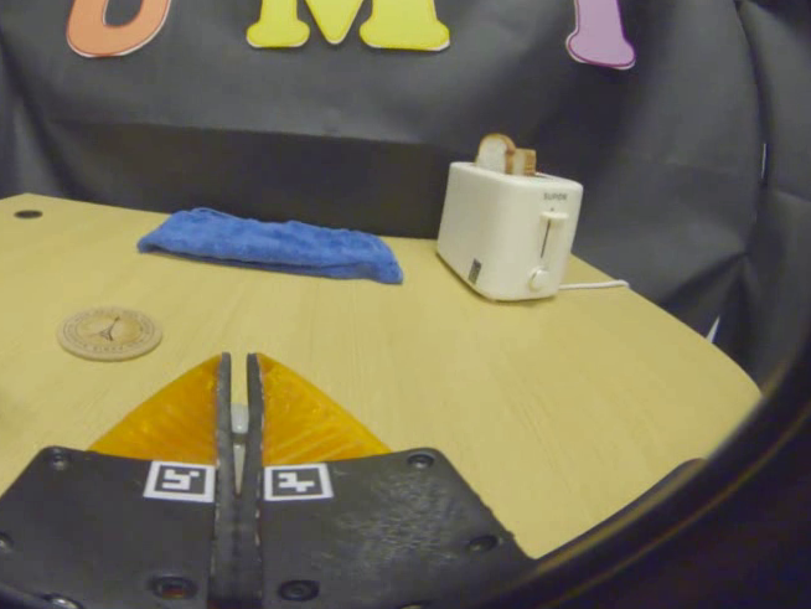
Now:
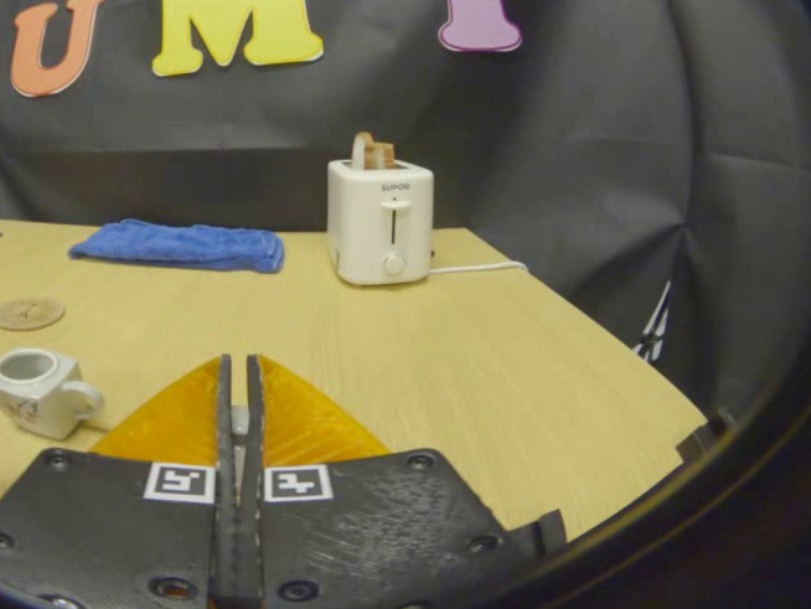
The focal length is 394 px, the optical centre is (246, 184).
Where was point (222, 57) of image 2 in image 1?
[333, 34]
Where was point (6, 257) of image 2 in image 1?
[56, 245]
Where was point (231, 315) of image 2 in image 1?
[384, 337]
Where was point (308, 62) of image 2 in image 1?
[431, 52]
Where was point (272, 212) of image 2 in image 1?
[374, 213]
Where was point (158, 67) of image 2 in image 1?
[253, 37]
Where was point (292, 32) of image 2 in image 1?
[416, 17]
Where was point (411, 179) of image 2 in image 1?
[567, 189]
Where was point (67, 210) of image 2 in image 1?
[118, 189]
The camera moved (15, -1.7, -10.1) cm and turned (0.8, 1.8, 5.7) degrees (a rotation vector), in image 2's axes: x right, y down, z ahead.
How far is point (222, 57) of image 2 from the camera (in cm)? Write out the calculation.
Same point in image 1: (333, 34)
Lens distortion: too large to triangulate
Depth by eye ≈ 74.5 cm
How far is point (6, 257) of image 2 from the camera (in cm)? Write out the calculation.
Same point in image 1: (56, 245)
Lens distortion: too large to triangulate
Depth by eye ≈ 61.6 cm
